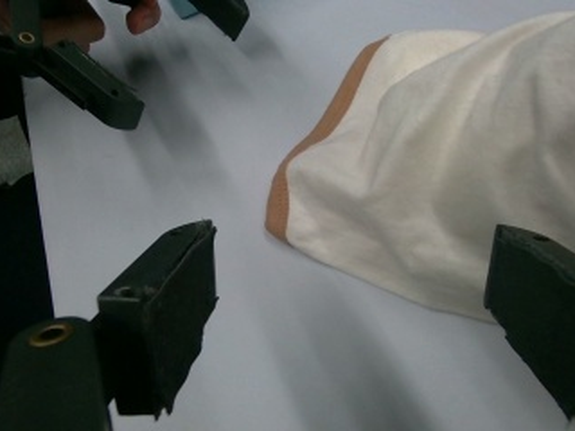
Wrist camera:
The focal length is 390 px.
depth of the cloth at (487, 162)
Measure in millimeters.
120 mm, roughly.
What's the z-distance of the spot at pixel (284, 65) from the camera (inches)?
Estimated at 10.1 in.
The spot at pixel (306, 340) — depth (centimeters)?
Around 15.8 cm.
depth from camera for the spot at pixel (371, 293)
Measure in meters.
0.162 m, roughly.
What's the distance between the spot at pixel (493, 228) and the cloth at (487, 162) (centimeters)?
It's about 2.3 cm.
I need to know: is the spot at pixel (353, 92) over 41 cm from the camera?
no
